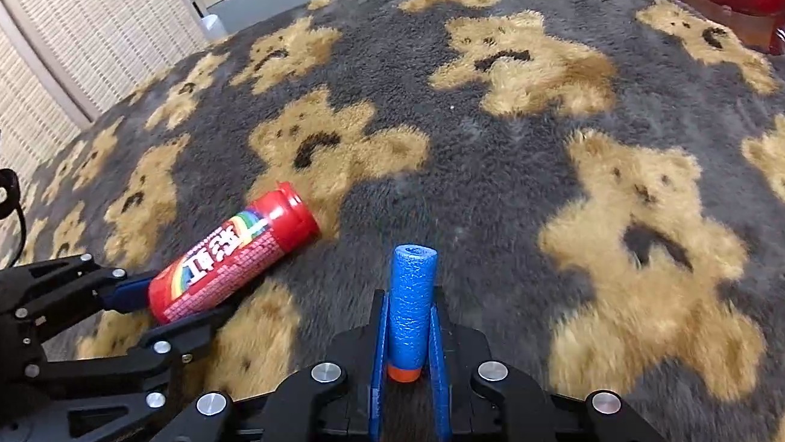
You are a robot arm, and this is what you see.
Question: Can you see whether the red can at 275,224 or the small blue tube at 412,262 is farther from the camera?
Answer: Between the red can at 275,224 and the small blue tube at 412,262, the object deeper in the scene is the red can.

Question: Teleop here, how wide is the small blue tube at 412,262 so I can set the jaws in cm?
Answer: The true width of the small blue tube at 412,262 is 1.2cm.

